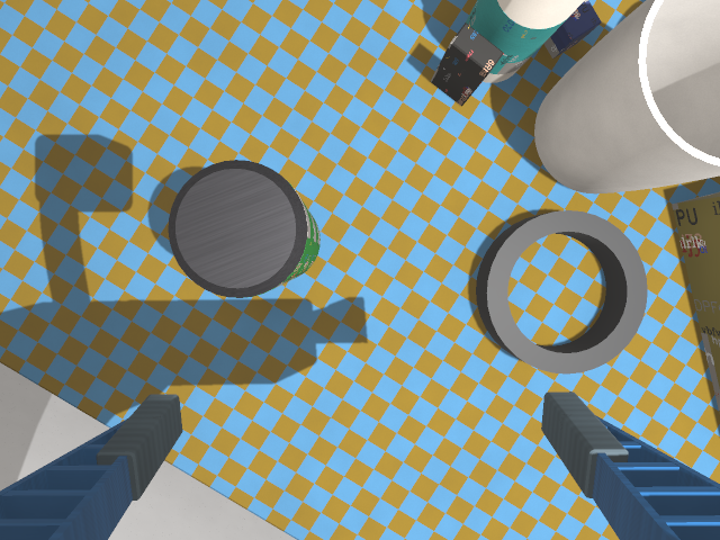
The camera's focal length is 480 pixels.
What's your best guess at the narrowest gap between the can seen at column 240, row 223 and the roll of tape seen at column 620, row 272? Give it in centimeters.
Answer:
10.6 centimetres
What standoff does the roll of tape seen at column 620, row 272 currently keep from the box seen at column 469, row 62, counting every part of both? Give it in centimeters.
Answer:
8.5 centimetres
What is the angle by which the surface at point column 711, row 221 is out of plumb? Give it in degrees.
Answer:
0°
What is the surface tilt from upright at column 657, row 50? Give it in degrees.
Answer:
3°
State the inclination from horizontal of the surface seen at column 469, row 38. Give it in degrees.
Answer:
0°
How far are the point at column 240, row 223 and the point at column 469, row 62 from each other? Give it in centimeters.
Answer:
16.4 centimetres
